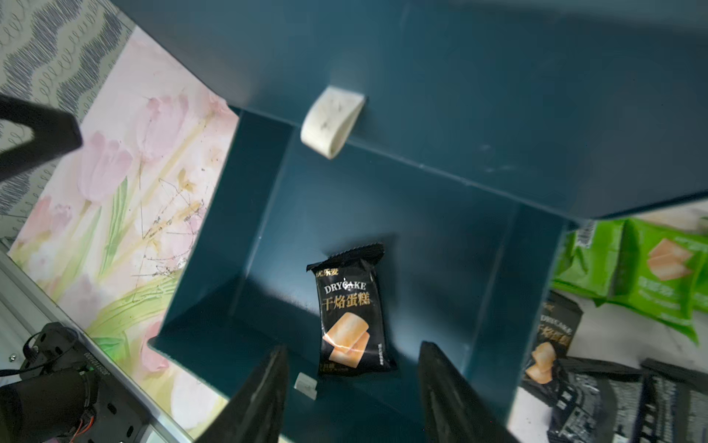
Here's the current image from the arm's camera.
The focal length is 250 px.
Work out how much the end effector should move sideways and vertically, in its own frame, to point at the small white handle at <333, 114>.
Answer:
left: 0.6 cm, up: 8.0 cm
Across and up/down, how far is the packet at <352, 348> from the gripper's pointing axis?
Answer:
right: 0.1 cm, down: 5.4 cm
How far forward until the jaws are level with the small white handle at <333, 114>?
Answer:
2.0 cm
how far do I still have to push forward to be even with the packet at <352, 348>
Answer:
4.6 cm
